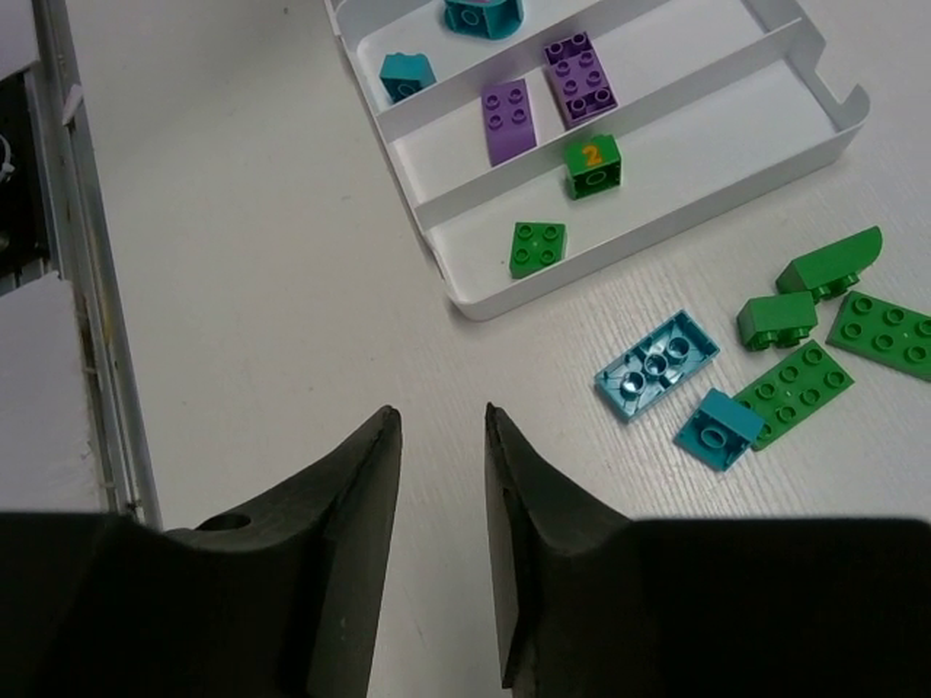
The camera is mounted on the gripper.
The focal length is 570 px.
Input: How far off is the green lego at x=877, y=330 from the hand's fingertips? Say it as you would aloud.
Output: eleven inches
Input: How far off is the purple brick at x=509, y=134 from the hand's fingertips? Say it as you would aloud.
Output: eleven inches
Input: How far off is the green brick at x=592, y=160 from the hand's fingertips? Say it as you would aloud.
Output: ten inches
